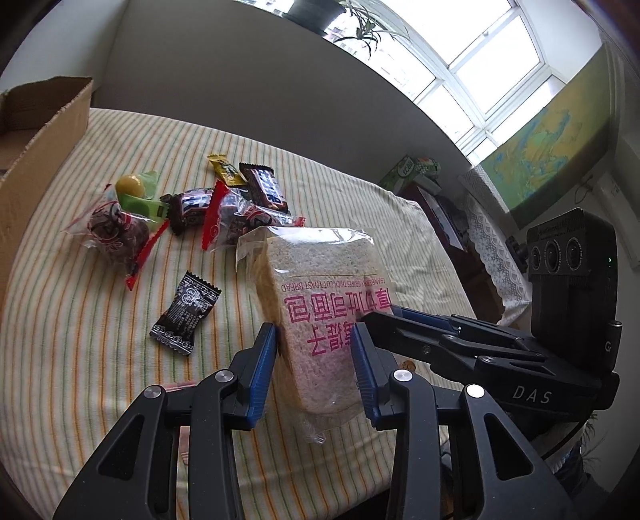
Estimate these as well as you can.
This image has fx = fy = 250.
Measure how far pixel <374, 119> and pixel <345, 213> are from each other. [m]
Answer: 0.610 m
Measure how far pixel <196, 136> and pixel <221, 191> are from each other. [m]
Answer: 0.133 m
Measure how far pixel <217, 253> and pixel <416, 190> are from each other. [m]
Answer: 0.854 m
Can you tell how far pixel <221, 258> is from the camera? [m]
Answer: 0.182 m
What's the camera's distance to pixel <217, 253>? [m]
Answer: 0.183 m
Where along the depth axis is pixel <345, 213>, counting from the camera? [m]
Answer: 0.319 m
